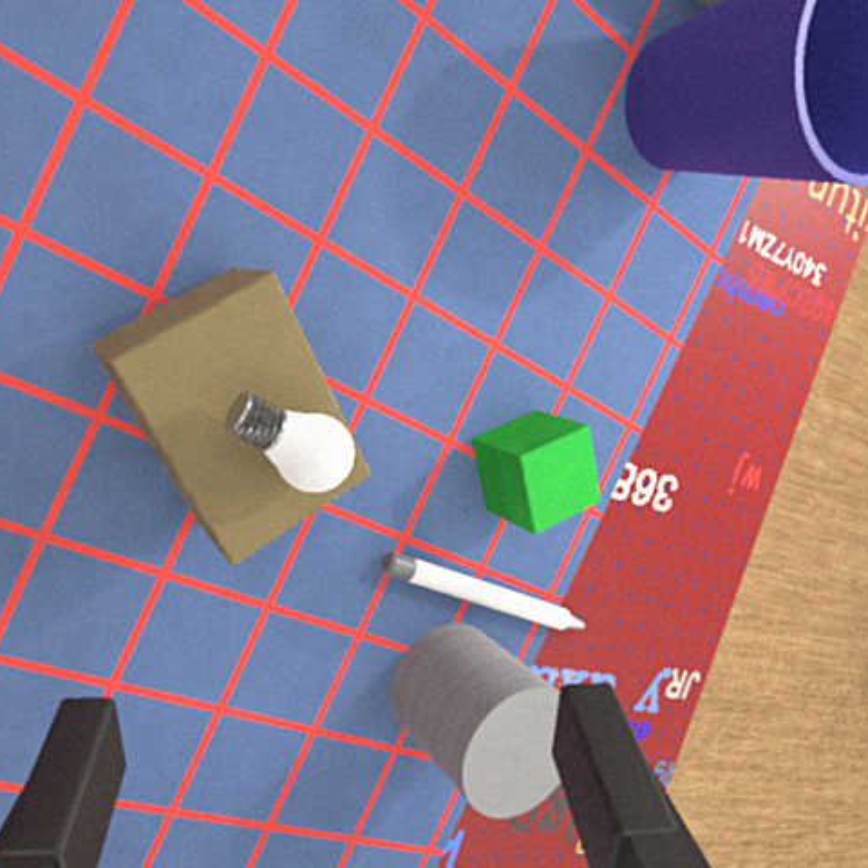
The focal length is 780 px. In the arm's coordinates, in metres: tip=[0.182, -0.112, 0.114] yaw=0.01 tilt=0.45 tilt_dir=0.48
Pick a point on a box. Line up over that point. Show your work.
Box: pixel (198, 389)
Spot straight below the gripper: (158, 486)
Offset right in the picture ≈ 0.004 m
Offset up in the picture ≈ 0.037 m
Picture right, in the arm's axes = (cos(yaw), sin(yaw)) = (cos(0.01), sin(0.01)) = (1.000, 0.010)
Picture up, in the arm's axes = (-sin(yaw), cos(yaw)) = (-0.010, 1.000)
Move = offset right × picture right + offset up × picture up = 0.004 × (1.000, 0.010) + 0.037 × (-0.010, 1.000) = (0.004, 0.037) m
New position = tip + move = (0.182, -0.112) + (0.004, 0.037) = (0.186, -0.075) m
Distance to move = √(0.004² + 0.037²) = 0.037 m
Lined up already (within 0.02 m)? 0.037 ≥ 0.02, so no
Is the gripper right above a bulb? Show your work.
Bulb: pixel (293, 442)
Spot straight below the gripper: (158, 486)
Offset right in the picture ≈ 0.024 m
Offset up in the picture ≈ 0.025 m
Picture right, in the arm's axes = (cos(yaw), sin(yaw)) = (cos(0.01), sin(0.01)) = (1.000, 0.010)
Picture up, in the arm's axes = (-sin(yaw), cos(yaw)) = (-0.010, 1.000)
Move = offset right × picture right + offset up × picture up = 0.024 × (1.000, 0.010) + 0.025 × (-0.010, 1.000) = (0.024, 0.025) m
New position = tip + move = (0.182, -0.112) + (0.024, 0.025) = (0.206, -0.087) m
Distance to move = √(0.024² + 0.025²) = 0.035 m
Lined up (within 0.02 m)? 0.035 ≥ 0.02, so no
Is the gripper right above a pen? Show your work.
Pen: pixel (478, 592)
Spot straight below the gripper: (158, 486)
Offset right in the picture ≈ 0.116 m
Offset up in the picture ≈ -0.057 m
Picture right, in the arm's axes = (cos(yaw), sin(yaw)) = (cos(0.01), sin(0.01)) = (1.000, 0.010)
Picture up, in the arm's axes = (-sin(yaw), cos(yaw)) = (-0.010, 1.000)
Move = offset right × picture right + offset up × picture up = 0.116 × (1.000, 0.010) + (-0.057) × (-0.010, 1.000) = (0.117, -0.056) m
New position = tip + move = (0.182, -0.112) + (0.117, -0.056) = (0.299, -0.168) m
Distance to move = √(0.117² + (-0.056)²) = 0.130 m
Lined up (within 0.02 m)? 0.130 ≥ 0.02, so no
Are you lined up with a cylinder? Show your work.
Cylinder: pixel (478, 718)
Spot straight below the gripper: (158, 486)
Offset right in the picture ≈ 0.089 m
Offset up in the picture ≈ -0.080 m
Picture right, in the arm's axes = (cos(yaw), sin(yaw)) = (cos(0.01), sin(0.01)) = (1.000, 0.010)
Picture up, in the arm's axes = (-sin(yaw), cos(yaw)) = (-0.010, 1.000)
Move = offset right × picture right + offset up × picture up = 0.089 × (1.000, 0.010) + (-0.080) × (-0.010, 1.000) = (0.090, -0.079) m
New position = tip + move = (0.182, -0.112) + (0.090, -0.079) = (0.272, -0.191) m
Distance to move = √(0.090² + (-0.079)²) = 0.120 m
Lined up (within 0.02 m)? 0.120 ≥ 0.02, so no
